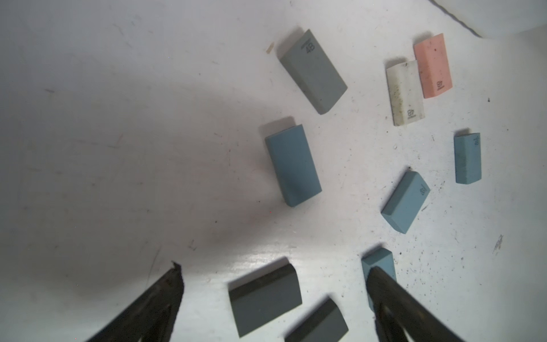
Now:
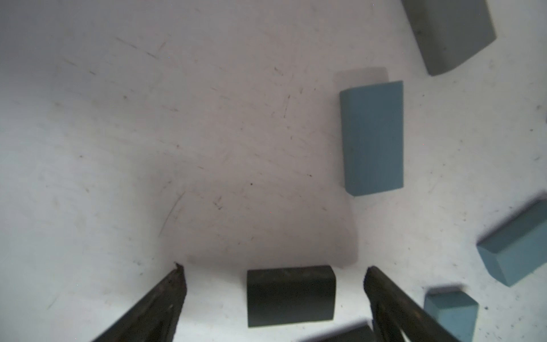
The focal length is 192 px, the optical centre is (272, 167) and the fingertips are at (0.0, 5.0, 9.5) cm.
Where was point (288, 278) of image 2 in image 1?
[261, 284]
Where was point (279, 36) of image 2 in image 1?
[213, 112]
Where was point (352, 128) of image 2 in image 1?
[278, 161]
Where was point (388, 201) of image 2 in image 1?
[317, 202]
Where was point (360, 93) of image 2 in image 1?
[277, 137]
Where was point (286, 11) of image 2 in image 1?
[214, 95]
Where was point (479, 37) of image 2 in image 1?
[338, 88]
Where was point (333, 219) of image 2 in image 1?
[284, 227]
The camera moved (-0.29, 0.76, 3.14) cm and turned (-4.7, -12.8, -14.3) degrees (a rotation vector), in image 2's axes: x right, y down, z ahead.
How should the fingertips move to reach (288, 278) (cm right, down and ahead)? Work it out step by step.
In image 1: (261, 284)
Lens distortion: small
Corrected for the turn = (261, 284) rotated by (4.7, 12.8, 14.3) degrees = (278, 262)
Parallax in y = 262 - 278 = -16 px
Pixels from centre = 262 - 167 = 95 px
Depth = (focal length * move down - pixels from centre * move ahead) / parallax = (192 * 0.76 - 95 * 3.14) / (-16) = (145.92 - 298.3) / (-16) = -152.38 / (-16) = 9.5 cm
Right of the camera ≈ 0.8 cm
Down from the camera ≈ 5.1 cm
From the fingertips = (right, down, depth) - fingertips = (0.8, 5.1, 9.5) - (0.0, 5.0, 9.5) = (0.8, 0.1, 0.0) cm
Would closing now pinch that exact spot? yes
